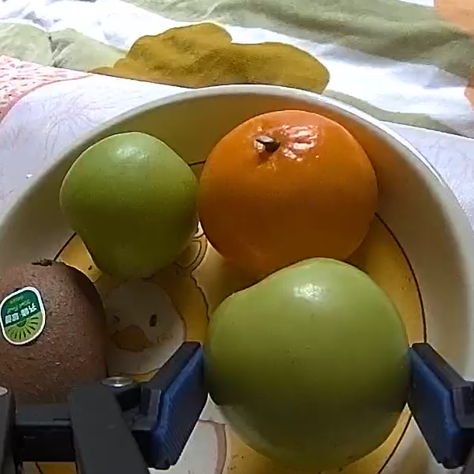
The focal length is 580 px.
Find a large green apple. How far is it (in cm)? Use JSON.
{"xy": [308, 351], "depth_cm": 11.8}
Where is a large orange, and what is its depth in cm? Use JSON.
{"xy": [286, 184], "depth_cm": 18.2}
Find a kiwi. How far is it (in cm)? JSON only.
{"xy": [50, 344], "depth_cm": 18.0}
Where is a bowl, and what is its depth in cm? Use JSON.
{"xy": [420, 250], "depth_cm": 19.8}
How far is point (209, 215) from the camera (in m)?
0.199
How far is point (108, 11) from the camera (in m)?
0.689
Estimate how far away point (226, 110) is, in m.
0.236
